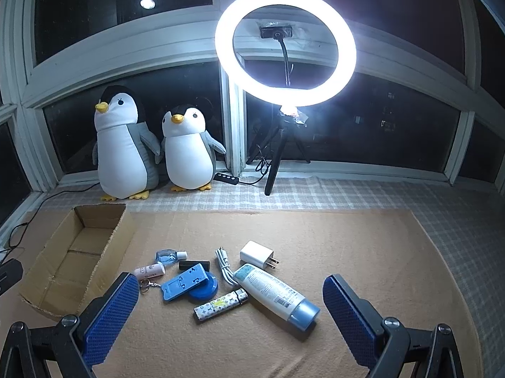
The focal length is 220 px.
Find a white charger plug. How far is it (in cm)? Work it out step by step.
Location: (256, 255)
Edge pixels: (241, 249), (278, 263)
Apparent size = sqrt((278 - 241)**2 + (263 - 249)**2) = 40 px
Real size ~ 7.0 cm
Distance = focal length * real size / apparent size = 220 * 7.0 / 40 = 38.5 cm
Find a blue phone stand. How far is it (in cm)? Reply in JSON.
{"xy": [184, 281], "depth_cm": 33.0}
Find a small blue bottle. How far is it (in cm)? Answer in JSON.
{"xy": [169, 256], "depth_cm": 37.5}
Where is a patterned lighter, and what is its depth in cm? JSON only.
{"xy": [222, 306], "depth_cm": 30.0}
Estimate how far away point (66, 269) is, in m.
0.356
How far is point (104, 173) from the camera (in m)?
0.505
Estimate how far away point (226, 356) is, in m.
0.248
